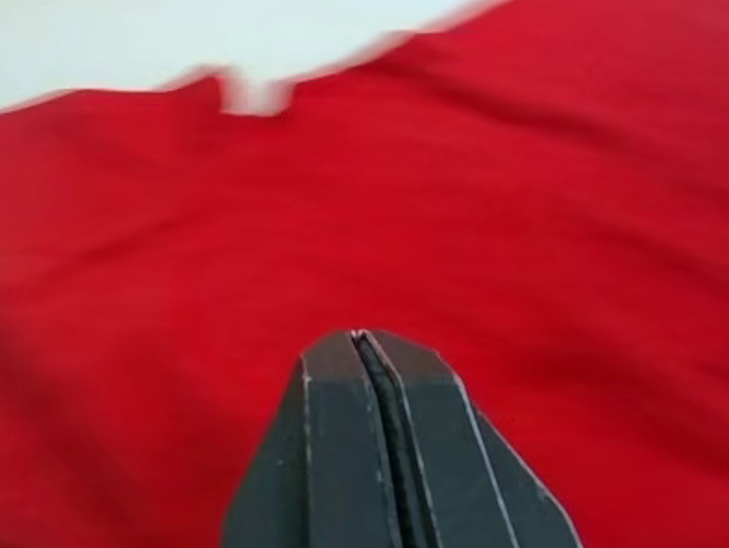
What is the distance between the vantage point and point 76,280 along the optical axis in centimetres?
20.0

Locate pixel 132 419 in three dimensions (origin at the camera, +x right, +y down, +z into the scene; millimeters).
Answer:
(-54, 34, 163)

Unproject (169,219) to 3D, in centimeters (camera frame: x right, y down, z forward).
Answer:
(-6.2, -1.7, 22.5)

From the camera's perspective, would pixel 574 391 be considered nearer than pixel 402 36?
Yes

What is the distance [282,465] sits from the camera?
0.222ft

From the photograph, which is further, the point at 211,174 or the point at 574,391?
the point at 211,174

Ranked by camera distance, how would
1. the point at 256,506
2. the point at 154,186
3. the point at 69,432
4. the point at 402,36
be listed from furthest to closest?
1. the point at 402,36
2. the point at 154,186
3. the point at 69,432
4. the point at 256,506

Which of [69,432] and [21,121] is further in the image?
[21,121]

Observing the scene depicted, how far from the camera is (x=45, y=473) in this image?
0.152m

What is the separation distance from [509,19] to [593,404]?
0.723ft

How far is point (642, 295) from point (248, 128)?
14.8cm

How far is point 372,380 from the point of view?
0.076 m

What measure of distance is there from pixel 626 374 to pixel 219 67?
0.694 feet

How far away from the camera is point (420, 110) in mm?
281

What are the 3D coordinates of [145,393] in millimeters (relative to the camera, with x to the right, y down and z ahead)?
(-53, 29, 169)

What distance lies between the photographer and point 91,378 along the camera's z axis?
6.79 inches

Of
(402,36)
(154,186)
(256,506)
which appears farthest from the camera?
(402,36)

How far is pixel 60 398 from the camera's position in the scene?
0.552ft

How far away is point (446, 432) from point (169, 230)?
168mm

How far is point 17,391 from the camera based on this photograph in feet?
0.558

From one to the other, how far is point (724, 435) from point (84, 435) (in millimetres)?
142

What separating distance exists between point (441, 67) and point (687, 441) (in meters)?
0.189

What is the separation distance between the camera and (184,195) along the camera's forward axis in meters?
0.235
